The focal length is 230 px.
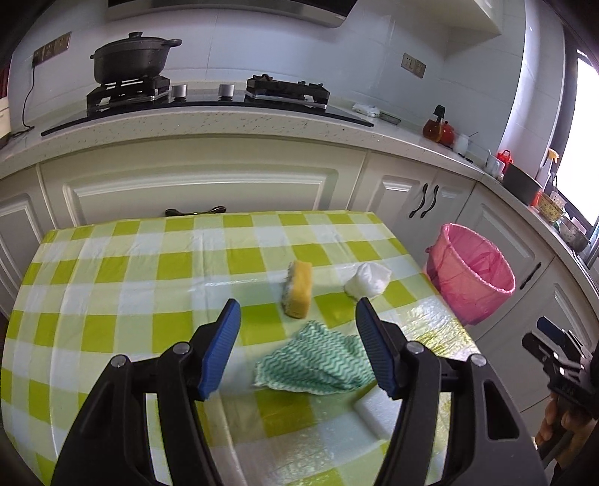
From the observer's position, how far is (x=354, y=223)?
0.509 metres

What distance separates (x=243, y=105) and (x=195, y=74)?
556 millimetres

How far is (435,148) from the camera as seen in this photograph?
0.603 metres

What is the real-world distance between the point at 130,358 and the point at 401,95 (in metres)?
1.413

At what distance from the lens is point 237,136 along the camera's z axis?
36.5 centimetres

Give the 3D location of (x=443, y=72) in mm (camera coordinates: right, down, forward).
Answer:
(846, -1015, 853)

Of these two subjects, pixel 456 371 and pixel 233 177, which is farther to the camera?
pixel 233 177

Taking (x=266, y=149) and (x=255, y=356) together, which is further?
(x=266, y=149)

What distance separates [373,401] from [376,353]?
146 mm

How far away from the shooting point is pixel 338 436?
0.184 m

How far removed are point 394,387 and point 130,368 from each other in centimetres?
9.6

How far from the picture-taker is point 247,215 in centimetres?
45.0

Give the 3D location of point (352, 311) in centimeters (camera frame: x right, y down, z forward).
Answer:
(7.7, 9.3, 31.4)

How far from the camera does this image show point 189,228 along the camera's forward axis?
0.390m

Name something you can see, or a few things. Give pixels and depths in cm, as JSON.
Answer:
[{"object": "yellow sponge", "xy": [300, 285], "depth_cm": 27.7}, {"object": "green zigzag cloth", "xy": [316, 360], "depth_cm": 21.6}, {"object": "white foam block", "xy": [377, 413], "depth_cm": 17.1}, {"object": "crumpled white tissue", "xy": [367, 280], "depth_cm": 30.6}, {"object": "pink-lined bin", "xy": [470, 275], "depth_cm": 34.5}, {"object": "green-checked table", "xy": [112, 291], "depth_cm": 25.1}]

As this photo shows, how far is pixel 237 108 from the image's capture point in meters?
0.341

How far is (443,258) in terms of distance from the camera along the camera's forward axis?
41.2cm

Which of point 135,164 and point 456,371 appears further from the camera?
point 135,164
